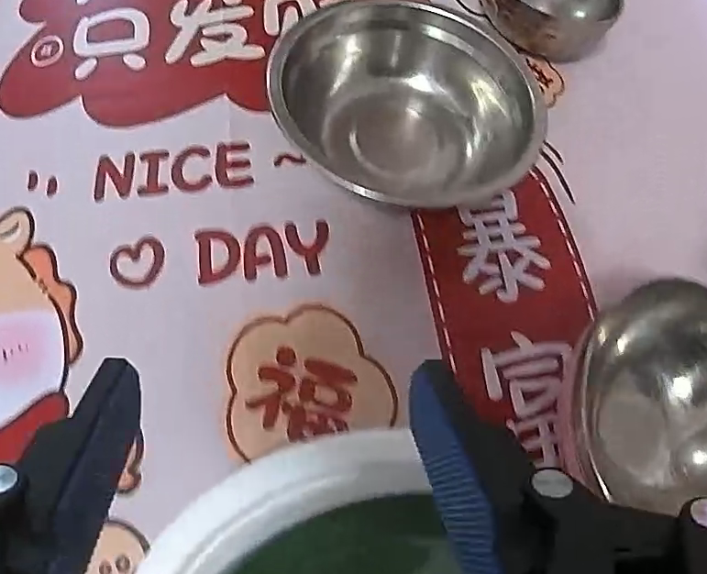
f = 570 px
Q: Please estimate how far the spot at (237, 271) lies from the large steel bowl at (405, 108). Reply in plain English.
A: About 14.8 cm.
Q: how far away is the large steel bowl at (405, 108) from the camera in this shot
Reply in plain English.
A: Roughly 33.8 cm from the viewpoint.
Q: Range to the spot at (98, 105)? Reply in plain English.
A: Its depth is about 32.0 cm.
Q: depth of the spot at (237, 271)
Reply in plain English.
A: Approximately 28.7 cm.
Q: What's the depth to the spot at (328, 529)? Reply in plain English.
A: It's roughly 20.5 cm from the lens.
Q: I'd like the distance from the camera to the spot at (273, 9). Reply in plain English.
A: Depth: 36.9 cm.
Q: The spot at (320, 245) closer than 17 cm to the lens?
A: no
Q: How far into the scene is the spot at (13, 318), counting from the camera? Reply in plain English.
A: Somewhere near 26.0 cm.
